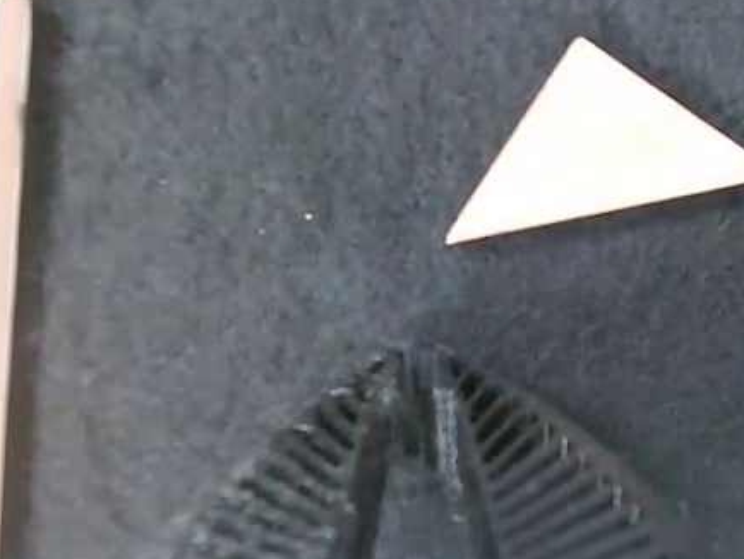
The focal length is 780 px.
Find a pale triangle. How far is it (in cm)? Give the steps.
Pixel: (606, 150)
Edges: (576, 39), (612, 212)
Size in the image = sqrt((612 - 576)**2 + (212 - 39)**2) = 177 px
Actual size ~ 2.6 cm
Depth = focal length * actual size / size in the image = 780 * 2.6 / 177 = 11.5 cm
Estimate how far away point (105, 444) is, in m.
0.128
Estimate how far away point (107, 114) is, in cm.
11.9
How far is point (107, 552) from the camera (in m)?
0.132
